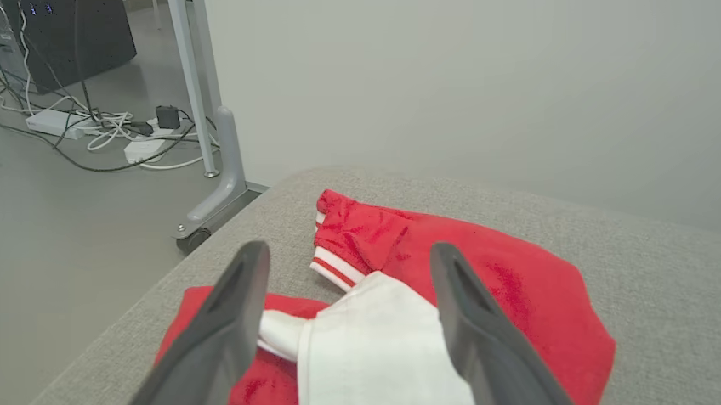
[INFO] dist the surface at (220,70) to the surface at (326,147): 0.26 m.
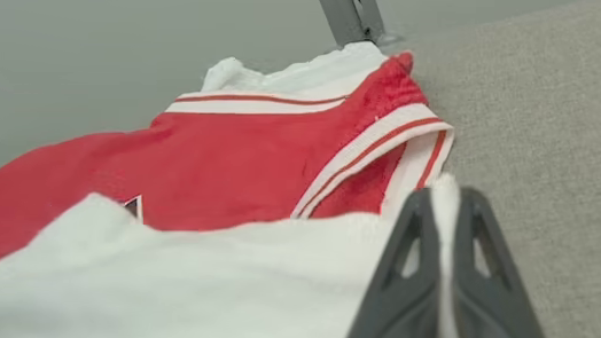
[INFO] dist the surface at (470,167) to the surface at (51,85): 0.72 m.
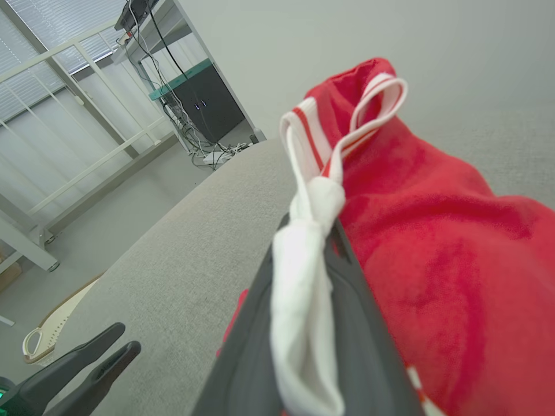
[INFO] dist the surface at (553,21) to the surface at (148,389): 0.69 m.
